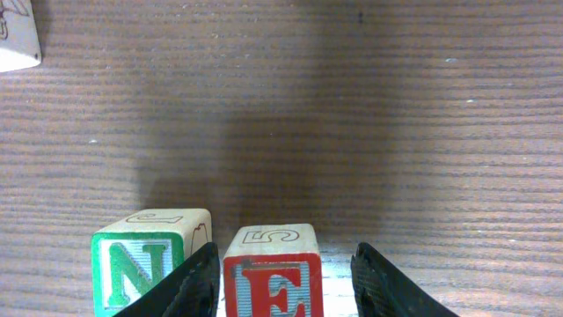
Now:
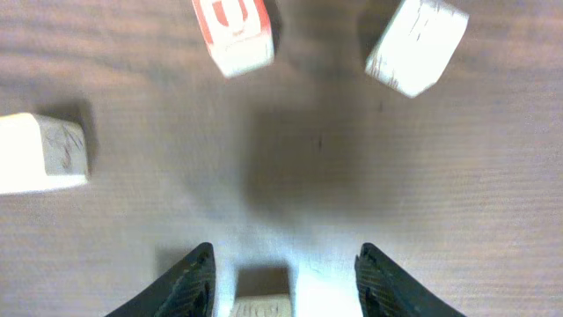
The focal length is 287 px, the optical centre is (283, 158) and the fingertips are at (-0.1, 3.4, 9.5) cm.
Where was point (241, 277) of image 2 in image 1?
[247, 209]
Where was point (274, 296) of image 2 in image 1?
[293, 223]
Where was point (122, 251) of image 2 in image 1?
[94, 162]
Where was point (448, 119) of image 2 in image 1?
out of view
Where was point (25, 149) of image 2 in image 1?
out of view
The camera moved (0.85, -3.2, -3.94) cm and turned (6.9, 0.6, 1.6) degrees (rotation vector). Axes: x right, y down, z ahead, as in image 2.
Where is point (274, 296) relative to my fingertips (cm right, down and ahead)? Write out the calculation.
In image 1: (293, 223)
Lens distortion: small
With the camera's turn undone = (293, 223) rotated by (-6.9, -0.6, -1.6) degrees = (293, 260)
Parallax in y = 260 − 296 = -36 px
Pixels from centre = 260 − 158 = 102 px
Depth = (focal length × move down − pixels from centre × move ahead) ÷ parallax = (287 × (-3.2) − 102 × (-3.94)) ÷ (-36) = (-918.4 − (-401.88)) ÷ (-36) = -516.52 ÷ (-36) = 14.3 cm
Right of the camera = (x − centre x) × depth ÷ focal length = (274 − 283) × 14.3 ÷ 287 = -0.4 cm
Down from the camera = (y − centre y) × depth ÷ focal length = (296 − 158) × 14.3 ÷ 287 = 6.9 cm
Offset = (right, down, depth) − fingertips = (-0.4, 6.9, 14.3) − (-0.1, 3.4, 9.5) = (-0.3, 3.5, 4.8) cm
Between the fingers? no
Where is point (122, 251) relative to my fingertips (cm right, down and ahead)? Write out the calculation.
In image 1: (94, 162)
Lens distortion: small
With the camera's turn undone = (94, 162) rotated by (-6.9, -0.6, -1.6) degrees = (88, 202)
Parallax in y = 202 − 251 = -49 px
Pixels from centre = 202 − 158 = 44 px
Depth = (focal length × move down − pixels from centre × move ahead) ÷ parallax = (287 × (-3.2) − 44 × (-3.94)) ÷ (-49) = (-918.4 − (-173.36)) ÷ (-49) = -745.04 ÷ (-49) = 15.2 cm
Right of the camera = (x − centre x) × depth ÷ focal length = (122 − 283) × 15.2 ÷ 287 = -8.5 cm
Down from the camera = (y − centre y) × depth ÷ focal length = (251 − 158) × 15.2 ÷ 287 = 4.9 cm
Offset = (right, down, depth) − fingertips = (-8.5, 4.9, 15.2) − (-0.1, 3.4, 9.5) = (-8.4, 1.5, 5.7) cm
Between the fingers? no
